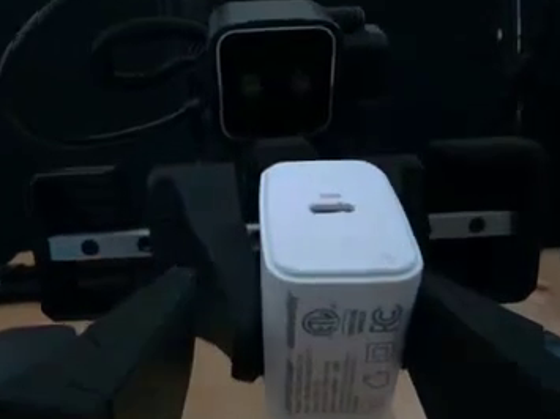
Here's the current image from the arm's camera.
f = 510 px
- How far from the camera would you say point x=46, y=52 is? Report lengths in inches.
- Roughly 42.7 inches.
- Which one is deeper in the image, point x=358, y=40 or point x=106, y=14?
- Point x=106, y=14.
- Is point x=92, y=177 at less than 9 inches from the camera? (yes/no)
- Yes.
